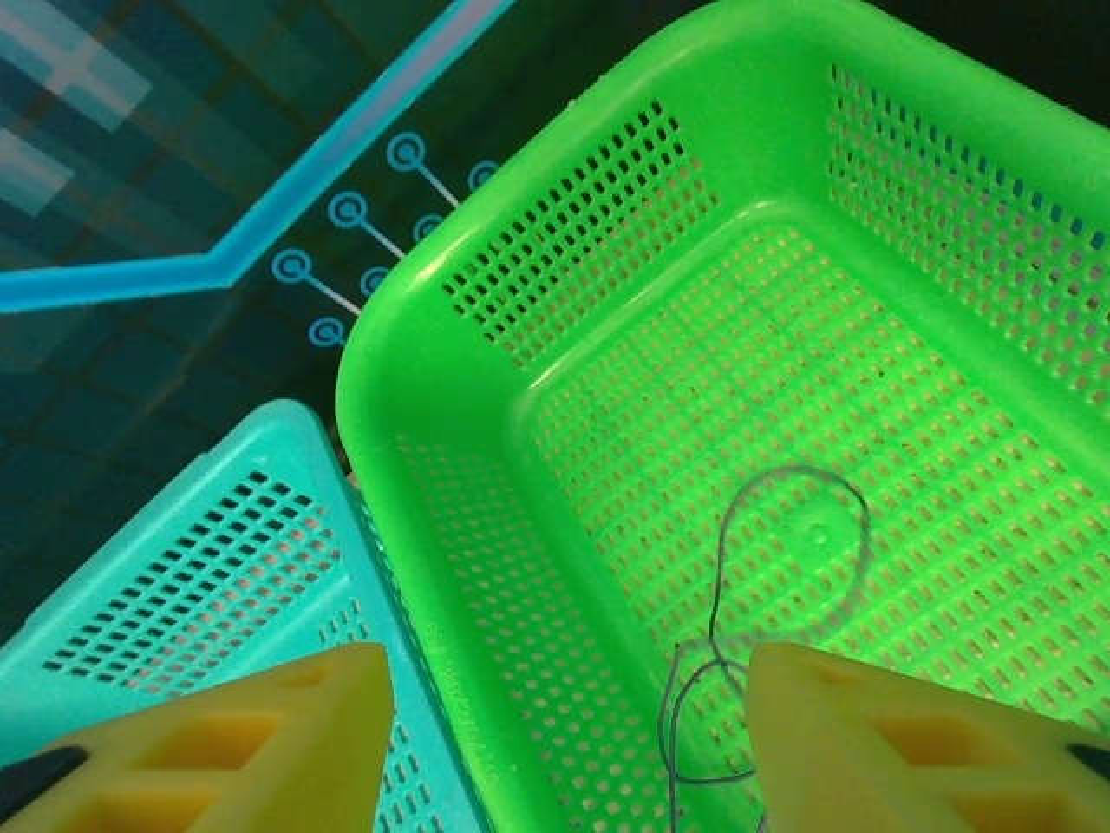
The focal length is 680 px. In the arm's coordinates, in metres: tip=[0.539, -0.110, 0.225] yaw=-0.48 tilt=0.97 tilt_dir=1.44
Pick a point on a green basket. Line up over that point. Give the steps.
Green basket: pixel (451, 521)
Where the gripper would land: (807, 711)
Offset right in the picture ≈ -0.121 m
Offset up in the picture ≈ 0.074 m
Picture right, in the arm's axes = (cos(yaw), sin(yaw)) = (cos(-0.48), sin(-0.48)) = (0.887, -0.462)
Picture up, in the arm's axes = (-sin(yaw), cos(yaw)) = (0.462, 0.887)
Move = offset right × picture right + offset up × picture up = -0.121 × (0.887, -0.462) + 0.074 × (0.462, 0.887) = (-0.073, 0.122) m
Target = tip + move = (0.539, -0.110) + (-0.073, 0.122) = (0.466, 0.012) m
Distance to move = √((-0.073)² + 0.122²) = 0.142 m
Lined up already (within 0.02 m)? 0.142 ≥ 0.02, so no
